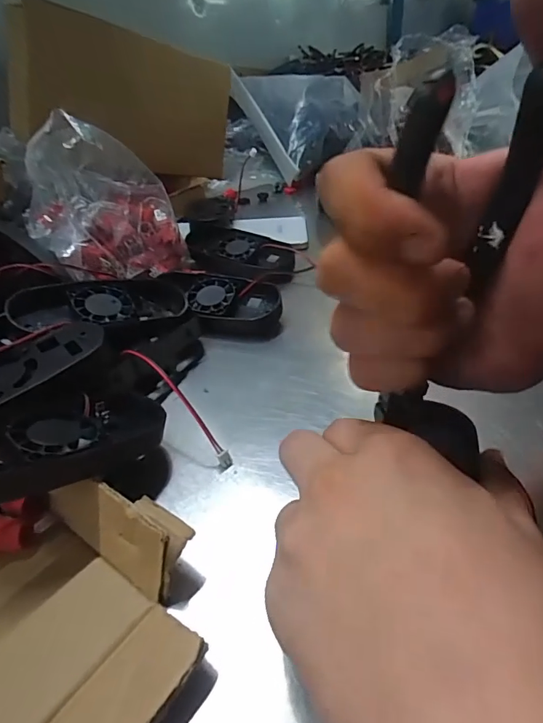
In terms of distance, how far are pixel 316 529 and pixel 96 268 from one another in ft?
1.019

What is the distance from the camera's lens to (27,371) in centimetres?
25.3

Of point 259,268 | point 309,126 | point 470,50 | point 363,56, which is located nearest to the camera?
point 259,268

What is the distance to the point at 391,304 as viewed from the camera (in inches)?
5.74

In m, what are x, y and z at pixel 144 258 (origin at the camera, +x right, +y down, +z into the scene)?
(-0.108, -0.088, 0.394)

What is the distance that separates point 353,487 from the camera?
0.147 meters

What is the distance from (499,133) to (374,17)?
2.642 feet

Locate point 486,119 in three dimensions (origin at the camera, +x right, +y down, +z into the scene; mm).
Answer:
(314, -353, 674)

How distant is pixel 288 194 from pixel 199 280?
304mm

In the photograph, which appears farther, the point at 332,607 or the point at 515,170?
the point at 515,170

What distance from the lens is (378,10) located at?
4.017 feet

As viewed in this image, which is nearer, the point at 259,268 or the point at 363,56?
the point at 259,268

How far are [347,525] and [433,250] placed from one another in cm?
8.3

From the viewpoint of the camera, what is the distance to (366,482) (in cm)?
14.6

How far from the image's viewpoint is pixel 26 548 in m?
0.217

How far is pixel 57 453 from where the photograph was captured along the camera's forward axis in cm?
20.8

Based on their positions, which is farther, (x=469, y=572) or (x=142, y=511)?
(x=142, y=511)

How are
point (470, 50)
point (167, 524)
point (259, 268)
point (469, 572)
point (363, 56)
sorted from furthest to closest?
point (470, 50) > point (363, 56) > point (259, 268) > point (167, 524) > point (469, 572)

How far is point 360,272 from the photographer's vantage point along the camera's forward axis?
14.4 cm

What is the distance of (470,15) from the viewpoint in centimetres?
149.7

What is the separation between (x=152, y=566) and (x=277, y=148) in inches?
23.09

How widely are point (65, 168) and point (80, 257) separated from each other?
7.1cm

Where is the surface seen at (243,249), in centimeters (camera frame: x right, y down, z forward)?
(-2.7, -10.9, 44.8)
